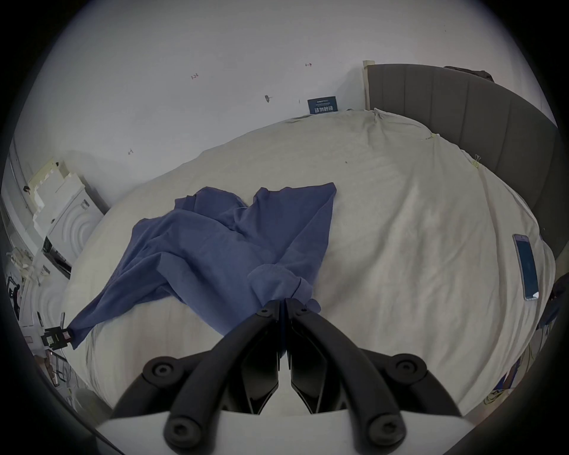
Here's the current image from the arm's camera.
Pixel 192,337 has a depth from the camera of 19.6 cm.
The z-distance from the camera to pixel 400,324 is 15.3 cm.
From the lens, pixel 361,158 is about 38.9 cm away.
